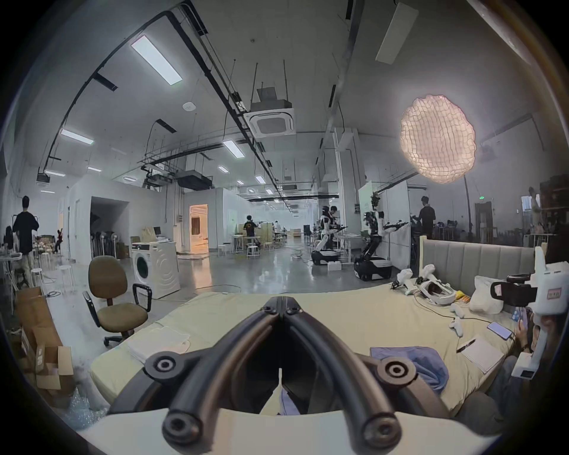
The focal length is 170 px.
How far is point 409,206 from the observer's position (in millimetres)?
2450

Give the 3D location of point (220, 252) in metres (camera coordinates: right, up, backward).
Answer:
(-2.649, -1.014, -6.593)

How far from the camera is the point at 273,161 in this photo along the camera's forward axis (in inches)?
321.43

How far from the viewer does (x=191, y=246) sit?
22.250 ft

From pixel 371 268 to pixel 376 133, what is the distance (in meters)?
6.47

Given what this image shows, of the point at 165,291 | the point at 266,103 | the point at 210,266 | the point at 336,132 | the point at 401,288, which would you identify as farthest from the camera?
the point at 336,132

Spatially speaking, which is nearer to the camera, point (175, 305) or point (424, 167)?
point (424, 167)

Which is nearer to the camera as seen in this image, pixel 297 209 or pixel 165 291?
pixel 165 291

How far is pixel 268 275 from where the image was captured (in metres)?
3.62

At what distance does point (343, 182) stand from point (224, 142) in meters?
4.42

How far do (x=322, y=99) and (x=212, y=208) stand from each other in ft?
20.00

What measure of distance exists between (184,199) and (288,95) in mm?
6276

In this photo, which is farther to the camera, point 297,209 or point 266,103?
point 297,209

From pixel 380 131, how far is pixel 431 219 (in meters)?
4.73

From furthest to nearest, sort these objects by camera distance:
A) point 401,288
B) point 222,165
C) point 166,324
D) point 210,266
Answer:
point 222,165 > point 210,266 > point 401,288 > point 166,324

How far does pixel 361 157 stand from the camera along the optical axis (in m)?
5.97

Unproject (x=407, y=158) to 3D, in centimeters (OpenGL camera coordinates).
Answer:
(127.4, 72.3, -133.8)

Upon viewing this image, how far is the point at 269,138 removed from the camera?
677.0 centimetres

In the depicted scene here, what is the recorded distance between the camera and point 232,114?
9.986 ft

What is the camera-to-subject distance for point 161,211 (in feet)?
20.25

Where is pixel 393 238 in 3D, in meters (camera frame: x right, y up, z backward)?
(2.402, -0.234, -3.234)

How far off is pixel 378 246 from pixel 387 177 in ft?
15.68

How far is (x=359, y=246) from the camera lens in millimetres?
4524
